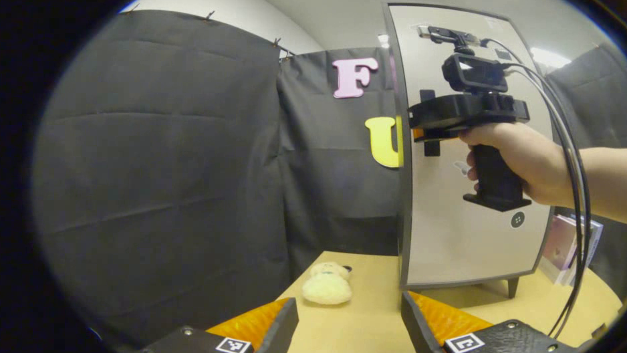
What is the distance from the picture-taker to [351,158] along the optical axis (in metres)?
1.138

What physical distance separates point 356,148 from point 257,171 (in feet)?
1.837

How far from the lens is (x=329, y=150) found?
1180 mm

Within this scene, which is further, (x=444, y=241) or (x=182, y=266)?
(x=182, y=266)

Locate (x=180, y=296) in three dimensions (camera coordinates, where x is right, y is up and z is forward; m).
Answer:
(-0.619, -0.577, 0.663)

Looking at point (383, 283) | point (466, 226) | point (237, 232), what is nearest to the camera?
point (466, 226)

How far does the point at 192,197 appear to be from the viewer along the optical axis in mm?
817

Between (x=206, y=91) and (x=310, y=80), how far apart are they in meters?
0.727

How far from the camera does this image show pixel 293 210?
1264 mm

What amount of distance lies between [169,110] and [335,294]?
1.006m

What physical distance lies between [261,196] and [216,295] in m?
0.650

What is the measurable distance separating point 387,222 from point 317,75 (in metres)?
1.157

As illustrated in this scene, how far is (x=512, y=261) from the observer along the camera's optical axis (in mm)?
344

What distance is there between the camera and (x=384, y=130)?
1.086m

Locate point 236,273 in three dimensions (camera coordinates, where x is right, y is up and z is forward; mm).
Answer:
(-414, -558, 954)

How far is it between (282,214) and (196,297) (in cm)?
74.5

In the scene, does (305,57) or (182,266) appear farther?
(305,57)

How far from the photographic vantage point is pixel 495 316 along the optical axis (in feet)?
1.016

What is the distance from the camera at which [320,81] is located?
4.284 feet

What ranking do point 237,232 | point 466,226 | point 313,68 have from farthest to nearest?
point 313,68
point 237,232
point 466,226

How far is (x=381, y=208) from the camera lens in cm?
108.6

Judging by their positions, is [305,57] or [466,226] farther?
[305,57]

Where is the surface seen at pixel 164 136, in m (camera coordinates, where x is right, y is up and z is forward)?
(-0.616, 0.191, 0.702)
